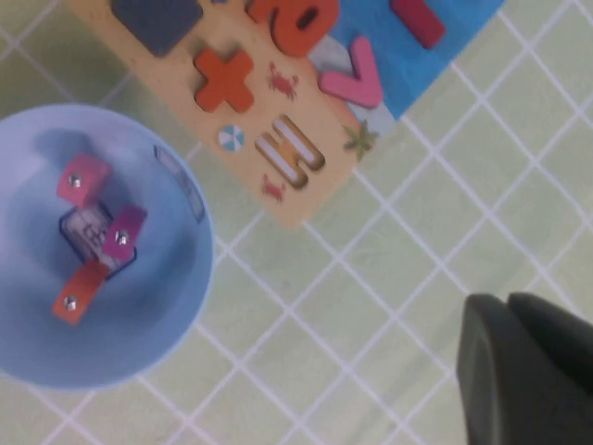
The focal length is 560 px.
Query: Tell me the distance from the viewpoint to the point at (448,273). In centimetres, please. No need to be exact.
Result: 33
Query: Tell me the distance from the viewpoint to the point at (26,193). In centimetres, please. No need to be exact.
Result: 28
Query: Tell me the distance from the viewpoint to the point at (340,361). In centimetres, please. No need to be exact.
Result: 32
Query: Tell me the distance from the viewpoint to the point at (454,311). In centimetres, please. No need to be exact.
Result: 33
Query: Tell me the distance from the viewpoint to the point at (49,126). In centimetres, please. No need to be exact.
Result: 26
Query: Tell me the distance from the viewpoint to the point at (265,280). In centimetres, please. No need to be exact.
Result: 31
